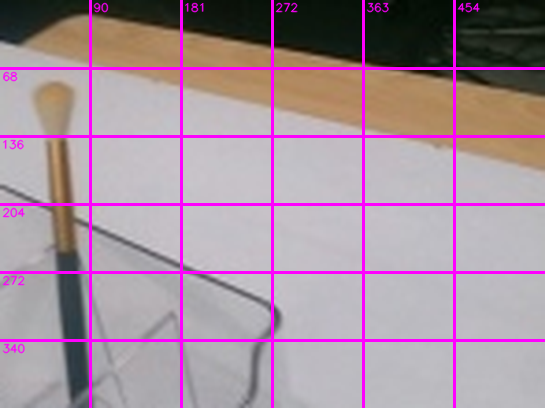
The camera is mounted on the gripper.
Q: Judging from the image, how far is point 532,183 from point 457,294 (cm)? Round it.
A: 9 cm
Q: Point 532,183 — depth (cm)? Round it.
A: 41 cm
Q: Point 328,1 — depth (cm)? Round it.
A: 173 cm
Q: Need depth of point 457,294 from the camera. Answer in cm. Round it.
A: 36 cm
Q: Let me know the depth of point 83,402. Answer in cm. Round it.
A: 22 cm
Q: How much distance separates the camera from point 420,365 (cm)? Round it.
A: 33 cm
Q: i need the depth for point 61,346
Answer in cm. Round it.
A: 26 cm
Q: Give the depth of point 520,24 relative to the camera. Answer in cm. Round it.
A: 199 cm
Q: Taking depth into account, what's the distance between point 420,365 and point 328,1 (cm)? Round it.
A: 149 cm
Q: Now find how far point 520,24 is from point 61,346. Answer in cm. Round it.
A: 190 cm
